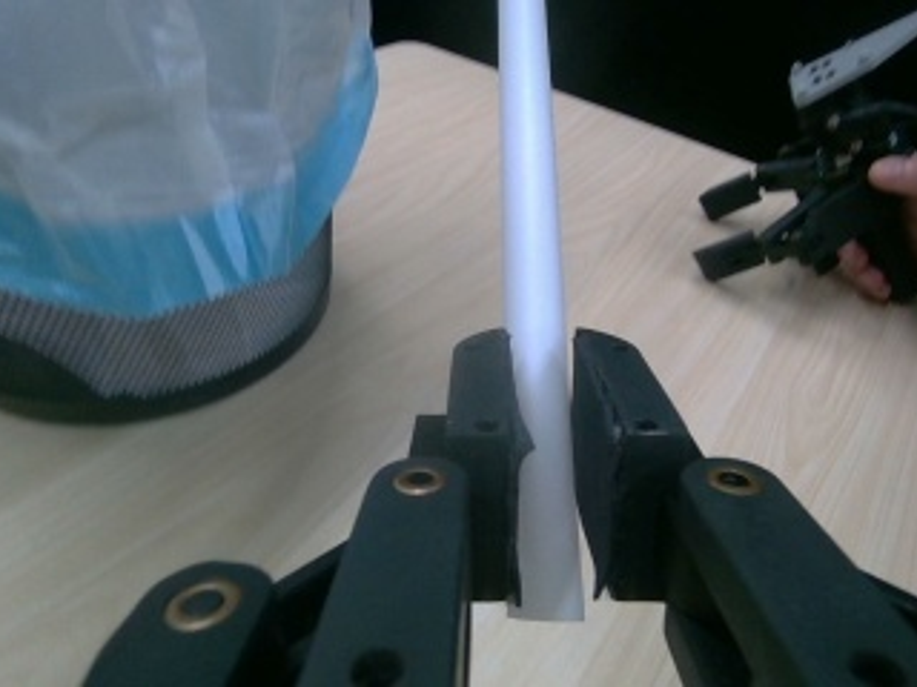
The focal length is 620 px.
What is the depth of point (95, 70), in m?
0.148
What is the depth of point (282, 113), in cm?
20.0
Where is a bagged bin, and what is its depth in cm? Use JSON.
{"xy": [121, 135], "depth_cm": 15.8}
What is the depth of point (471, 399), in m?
0.084
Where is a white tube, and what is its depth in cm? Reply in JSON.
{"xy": [551, 576], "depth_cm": 8.9}
